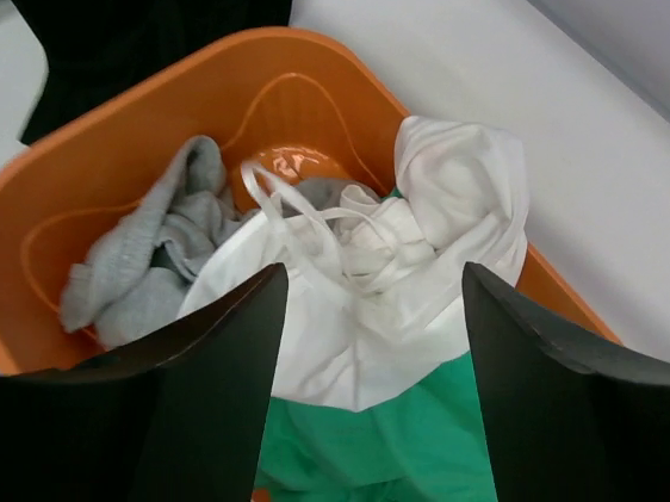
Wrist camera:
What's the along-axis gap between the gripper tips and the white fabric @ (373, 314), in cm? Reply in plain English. The forward offset of the white fabric @ (373, 314) from the gripper's fingertips along the gripper's pointing direction is 5.8 cm.
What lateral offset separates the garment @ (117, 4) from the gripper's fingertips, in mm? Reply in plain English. In the left-right direction, the garment @ (117, 4) is displaced from the claw by 243 mm left.
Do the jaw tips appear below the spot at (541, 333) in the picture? No.
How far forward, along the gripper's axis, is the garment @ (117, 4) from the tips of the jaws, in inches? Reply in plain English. In the pointing direction, the distance still to close between the jaws and the garment @ (117, 4) is 13.9 in.
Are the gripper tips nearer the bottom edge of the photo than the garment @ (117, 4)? Yes.
